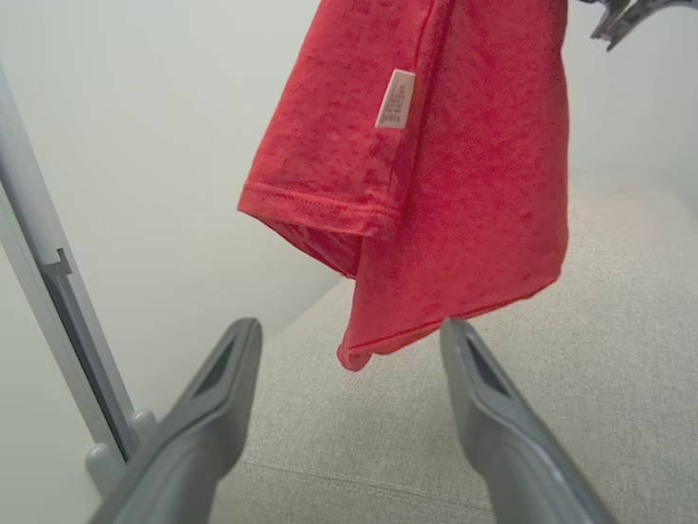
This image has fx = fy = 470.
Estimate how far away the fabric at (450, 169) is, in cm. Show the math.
True size ≈ 16.4 cm
Edges: (251, 169), (566, 169)
Apparent size = 566 - 251 = 315 px
Distance = focal length * true size / apparent size = 470 * 16.4 / 315 = 24.5 cm
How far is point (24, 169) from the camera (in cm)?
56.1
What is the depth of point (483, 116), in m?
0.23
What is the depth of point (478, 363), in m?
0.09
